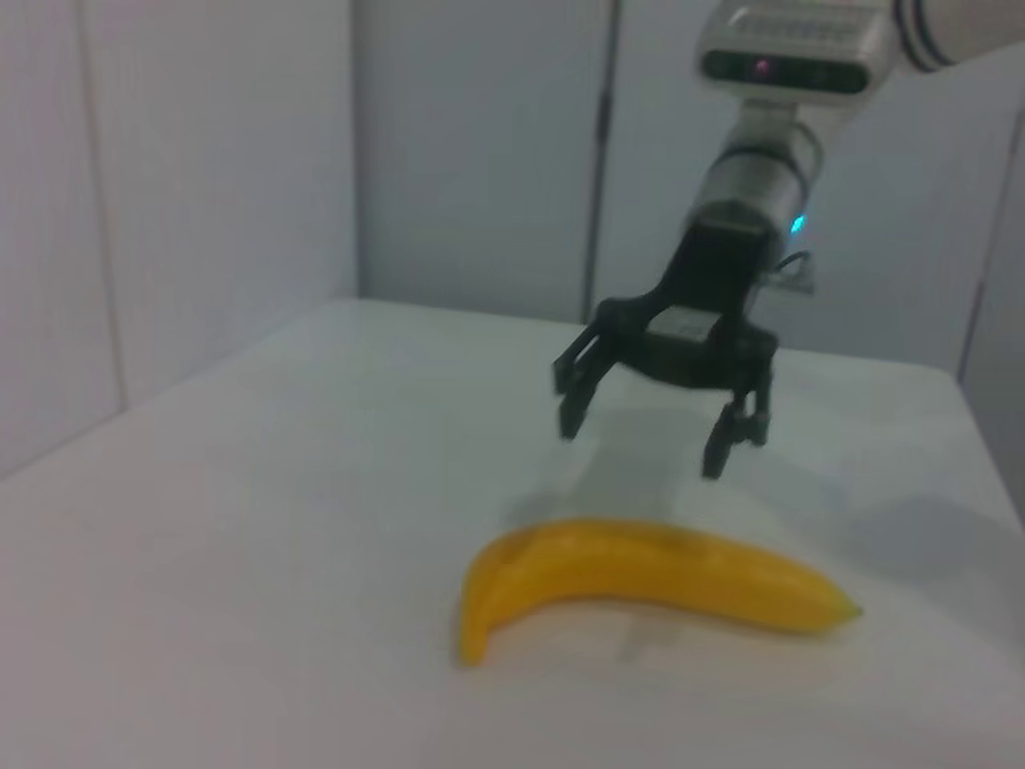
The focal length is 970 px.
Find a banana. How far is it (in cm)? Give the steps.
Location: (689, 569)
Edges: (463, 598), (804, 566)
Size in the image = √((804 - 463)² + (598 - 566)²) = 342 px
Actual size ≈ 17.3 cm
Distance = focal length × actual size / size in the image = 970 × 17.3 / 342 = 49.1 cm
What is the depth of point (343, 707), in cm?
43.0
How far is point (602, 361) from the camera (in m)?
0.498
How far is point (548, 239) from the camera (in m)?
1.010
